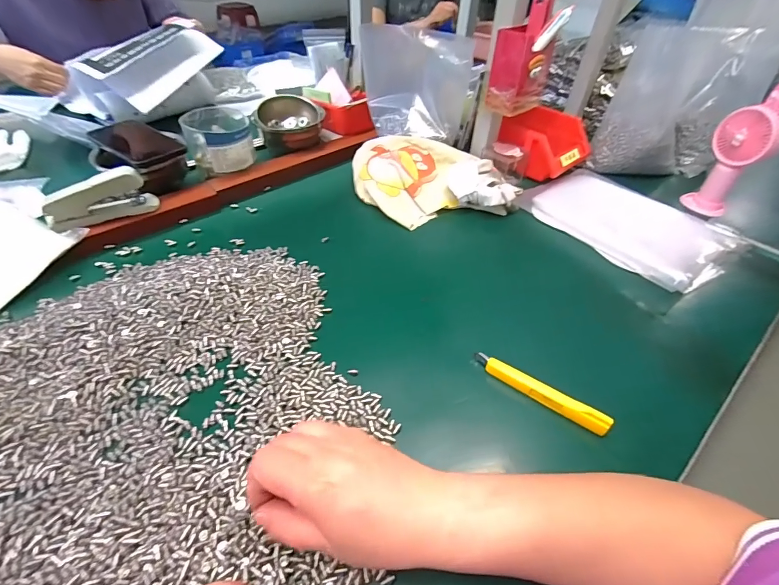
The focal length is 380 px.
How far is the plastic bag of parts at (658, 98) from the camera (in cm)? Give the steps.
Endpoints: (672, 25), (629, 174)
Actual size ~ 25.4 cm
Apparent size = sqrt((672 - 629)**2 + (174 - 25)**2) = 155 px
Distance = focal length * actual size / apparent size = 380 * 25.4 / 155 = 62.3 cm
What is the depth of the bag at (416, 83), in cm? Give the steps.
Endpoints: (406, 24), (406, 134)
Actual size ~ 17.6 cm
Apparent size = 134 - 24 = 110 px
Distance = focal length * actual size / apparent size = 380 * 17.6 / 110 = 60.8 cm
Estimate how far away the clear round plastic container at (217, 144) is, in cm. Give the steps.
Endpoints: (182, 136), (252, 136)
Actual size ~ 11.3 cm
Apparent size = 252 - 182 = 70 px
Distance = focal length * actual size / apparent size = 380 * 11.3 / 70 = 61.3 cm
